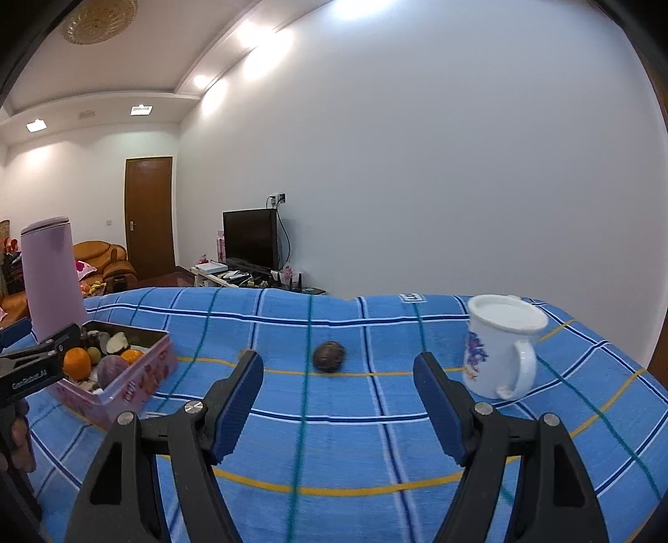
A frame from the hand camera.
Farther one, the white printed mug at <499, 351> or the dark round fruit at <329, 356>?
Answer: dark round fruit
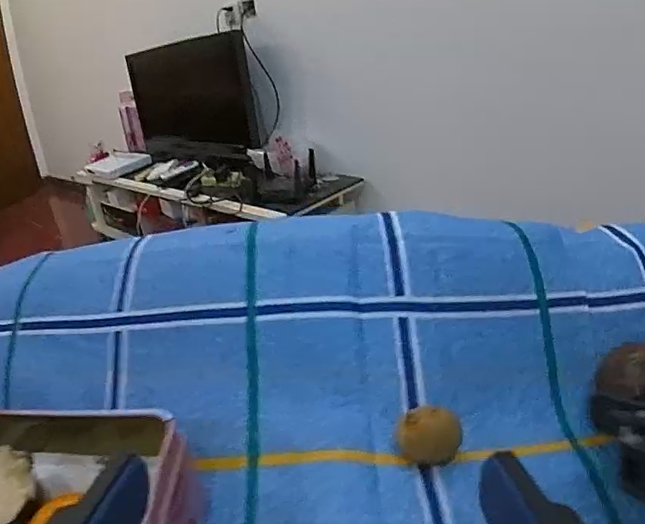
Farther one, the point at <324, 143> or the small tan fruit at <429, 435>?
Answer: point at <324, 143>
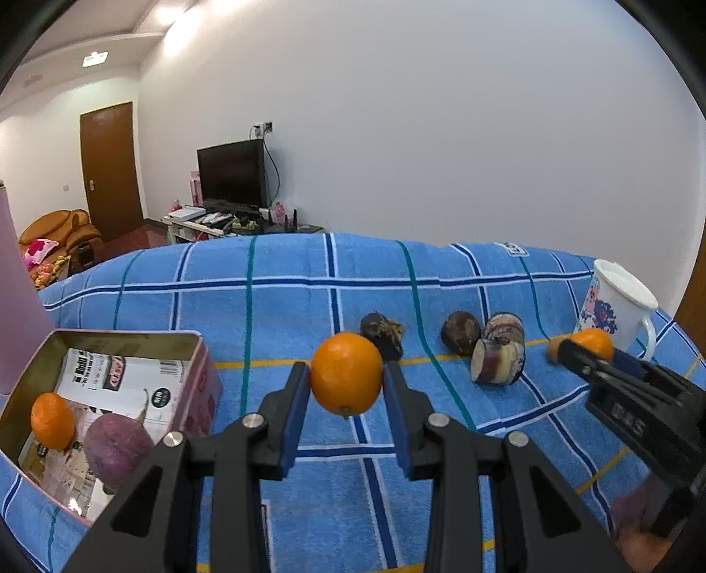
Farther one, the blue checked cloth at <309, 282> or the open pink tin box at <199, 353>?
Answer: blue checked cloth
